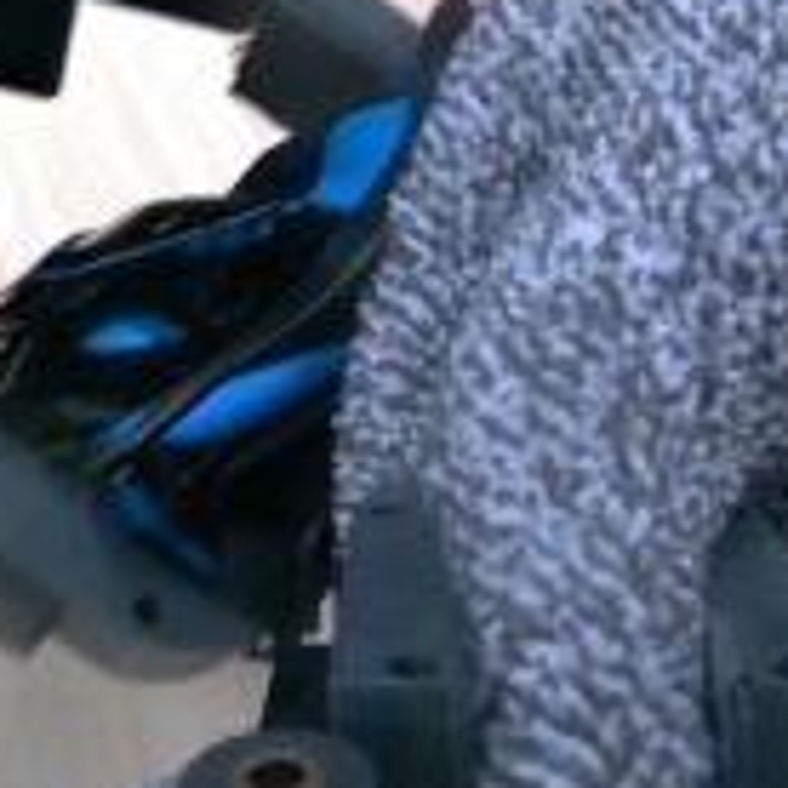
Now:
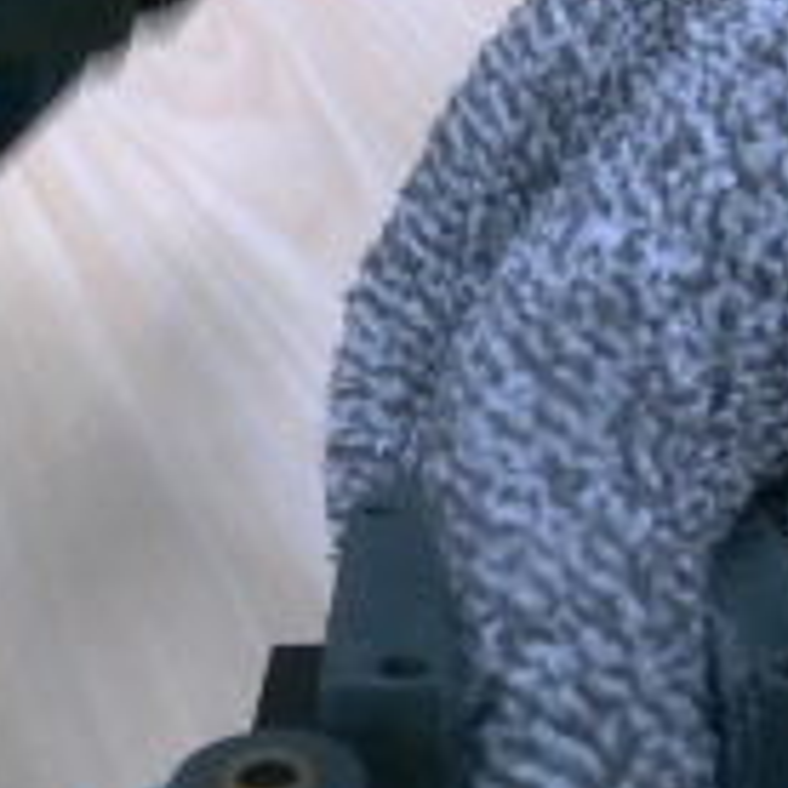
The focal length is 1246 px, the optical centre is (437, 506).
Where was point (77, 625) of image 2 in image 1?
hidden
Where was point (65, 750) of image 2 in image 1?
out of view
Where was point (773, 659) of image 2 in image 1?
on the gripper
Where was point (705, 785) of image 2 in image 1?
on the gripper
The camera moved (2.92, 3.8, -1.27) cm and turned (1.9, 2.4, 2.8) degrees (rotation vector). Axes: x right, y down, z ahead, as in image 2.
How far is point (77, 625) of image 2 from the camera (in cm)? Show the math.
In image 1: hidden, so can't triangulate
Estimated depth ≈ 24.4 cm
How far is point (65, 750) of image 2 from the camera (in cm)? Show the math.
In image 1: out of view, so can't triangulate
Estimated depth ≈ 22.9 cm
